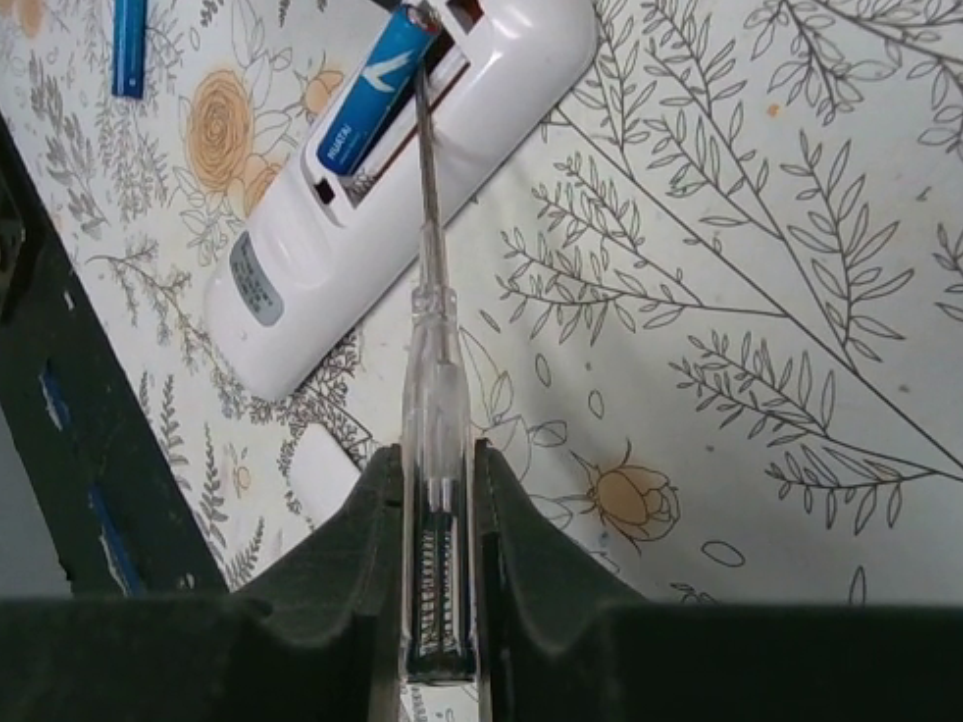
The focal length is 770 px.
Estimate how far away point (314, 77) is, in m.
0.222
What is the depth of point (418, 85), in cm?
16.9
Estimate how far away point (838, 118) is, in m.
0.131
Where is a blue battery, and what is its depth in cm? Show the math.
Location: (410, 32)
Edges: (331, 169), (423, 11)
Apparent span = √((423 − 331)² + (169 − 11)²) = 183 px
Real span ≈ 4.2 cm
Depth = focal length × real span ÷ apparent span = 770 × 4.2 ÷ 183 = 17.7 cm
